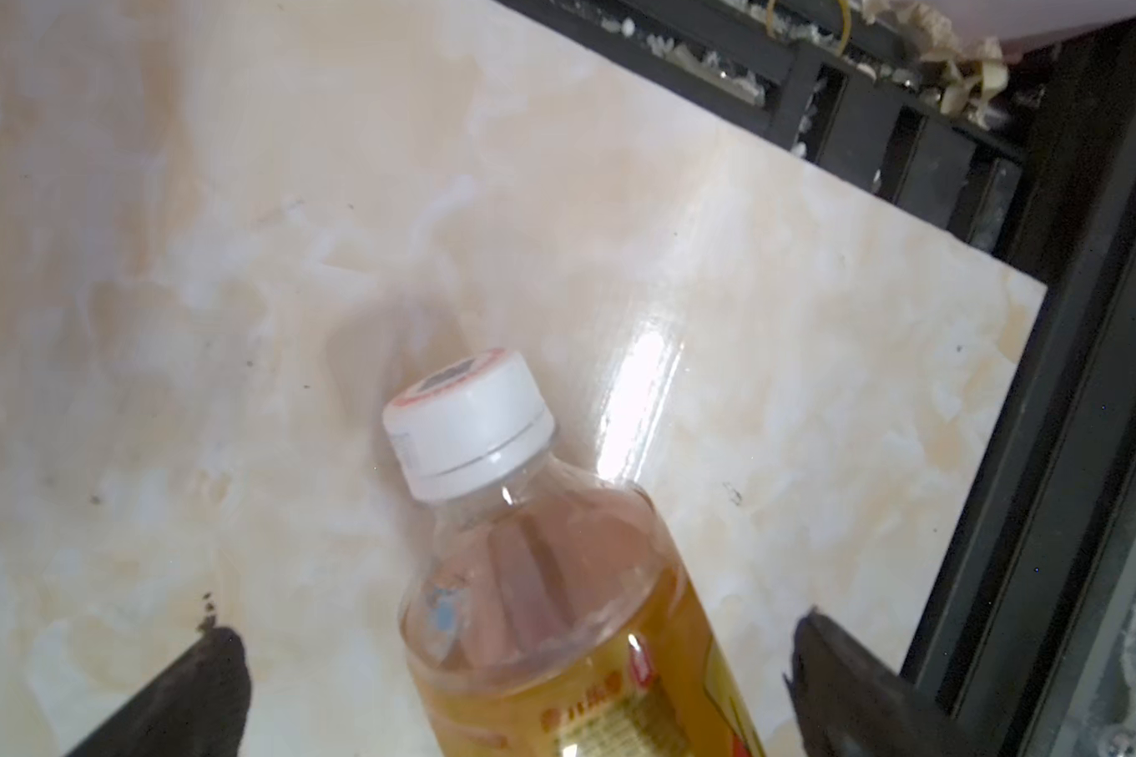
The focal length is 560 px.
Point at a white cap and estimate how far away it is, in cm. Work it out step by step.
Location: (472, 426)
Edges: (398, 461), (540, 393)
Span in the image = √((540 - 398)² + (461 - 393)²) = 157 px
Actual span ≈ 2.9 cm
Distance from the camera = focal length · actual span / span in the image = 560 · 2.9 / 157 = 10.3 cm
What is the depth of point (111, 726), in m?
0.072
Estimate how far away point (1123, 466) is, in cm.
17.4
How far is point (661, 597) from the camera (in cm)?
10.0
